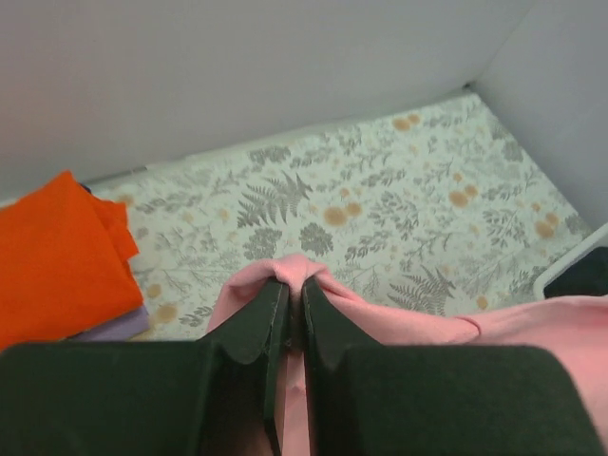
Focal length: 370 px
| measured depth of pixel (525, 47) (centimeters) | 79.4 |
| the pink cloth @ (285, 272) observed depth (centimeters) | 13.0 |
| farthest of pixel (373, 62) and pixel (128, 312) | pixel (373, 62) |
| the pale purple garment @ (109, 328) camera depth (centimeters) | 48.7 |
| camera-to-pixel (310, 221) distance (centimeters) | 64.6 |
